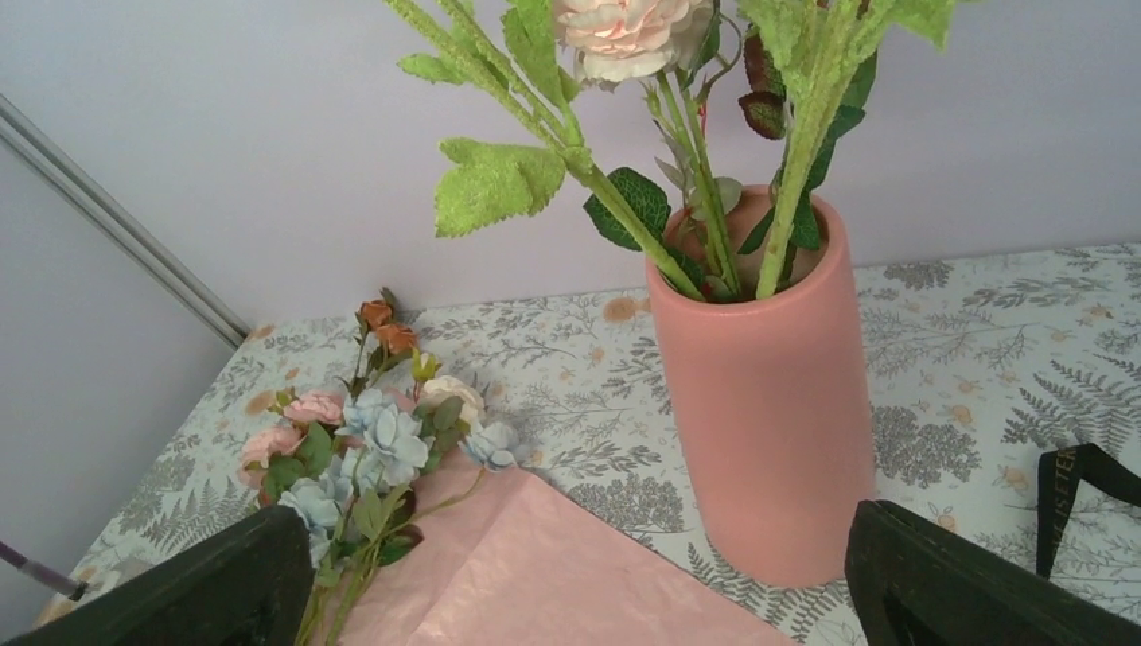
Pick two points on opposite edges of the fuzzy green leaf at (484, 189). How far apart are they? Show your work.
Physical span ≈ 3.7 cm
Edge pixels: (438, 185), (551, 196)
Apparent span = sqrt((551 - 438)^2 + (196 - 185)^2) = 114 px
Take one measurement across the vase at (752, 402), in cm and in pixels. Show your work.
Physical span ≈ 9.7 cm
Edge pixels: (674, 416), (865, 382)
Apparent span = sqrt((865 - 674)^2 + (416 - 382)^2) = 194 px
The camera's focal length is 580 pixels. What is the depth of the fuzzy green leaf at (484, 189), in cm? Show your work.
Distance from the camera = focal length * physical span / apparent span = 580 * 3.7 / 114 = 18.8 cm
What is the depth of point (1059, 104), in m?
0.443
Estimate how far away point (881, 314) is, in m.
0.539
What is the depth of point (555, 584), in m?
0.465
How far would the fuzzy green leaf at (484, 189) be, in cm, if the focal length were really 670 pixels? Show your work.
Distance from the camera = focal length * physical span / apparent span = 670 * 3.7 / 114 = 21.7 cm
